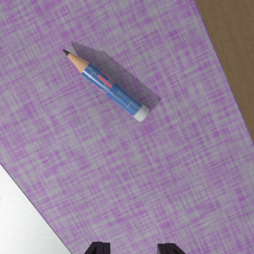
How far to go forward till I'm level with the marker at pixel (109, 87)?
19.3 cm

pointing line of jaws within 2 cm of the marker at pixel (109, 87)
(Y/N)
N

